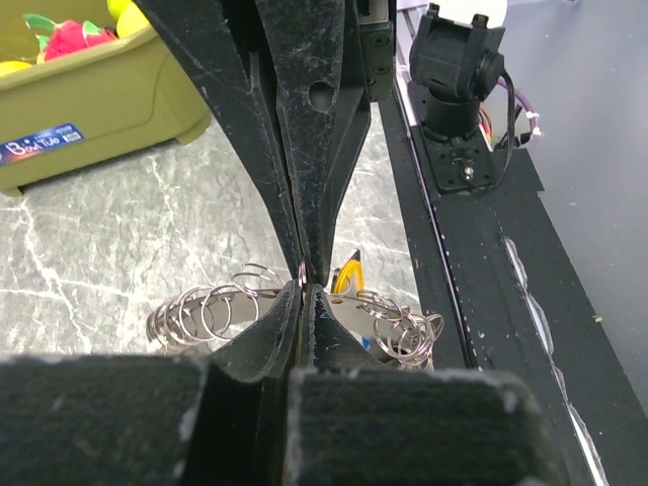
Input: Determine whether the point at (168, 254) is located at a distance greater than 0.33 meters from the camera.
Output: Yes
Input: How much distance separates the camera from the point at (399, 205)?
Output: 0.462 meters
Input: Checking: how far is the point at (431, 223) from my camera right now?
Output: 0.441 meters
